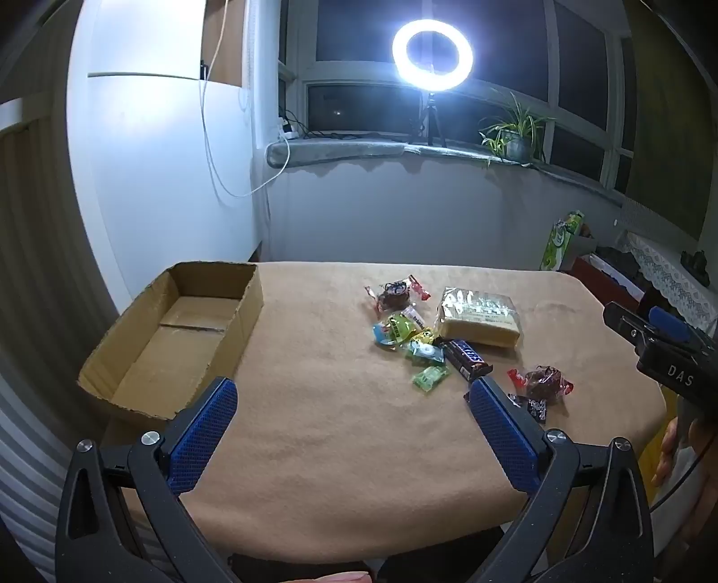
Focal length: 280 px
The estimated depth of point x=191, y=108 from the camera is 371 millimetres.
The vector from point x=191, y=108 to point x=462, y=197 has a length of 820 millimetres.
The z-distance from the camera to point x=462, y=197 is 829 millimetres.
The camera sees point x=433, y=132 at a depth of 774 millimetres.
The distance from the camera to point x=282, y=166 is 764 millimetres.
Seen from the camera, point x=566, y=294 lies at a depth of 440 millimetres.
